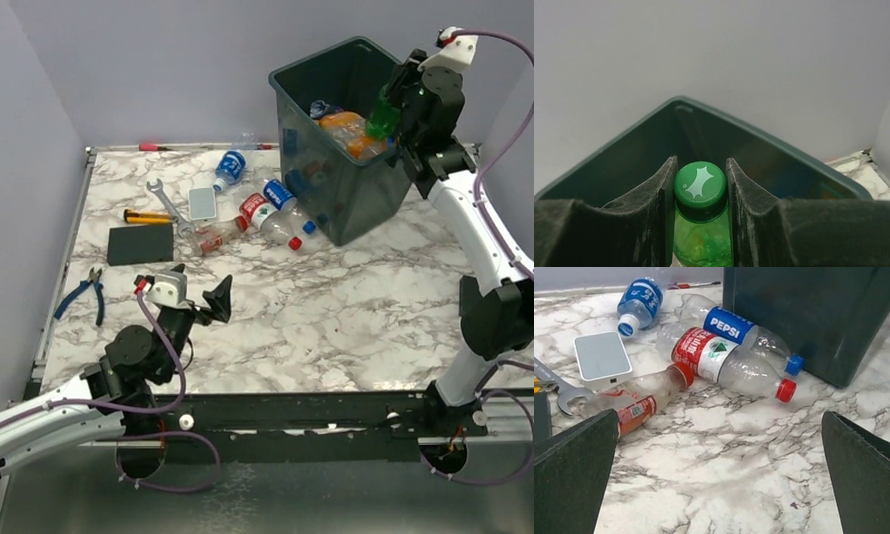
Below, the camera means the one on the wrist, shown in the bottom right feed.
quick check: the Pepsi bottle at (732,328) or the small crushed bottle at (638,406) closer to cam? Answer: small crushed bottle
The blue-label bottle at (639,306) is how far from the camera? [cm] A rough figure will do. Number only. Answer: 55
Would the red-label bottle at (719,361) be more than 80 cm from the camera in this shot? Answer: no
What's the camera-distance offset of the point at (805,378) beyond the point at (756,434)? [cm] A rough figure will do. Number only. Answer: 8
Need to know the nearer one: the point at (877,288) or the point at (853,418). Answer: point at (877,288)
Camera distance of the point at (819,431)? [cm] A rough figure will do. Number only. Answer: 47
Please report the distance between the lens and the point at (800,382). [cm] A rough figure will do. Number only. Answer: 54
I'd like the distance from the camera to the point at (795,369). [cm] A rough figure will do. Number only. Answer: 51
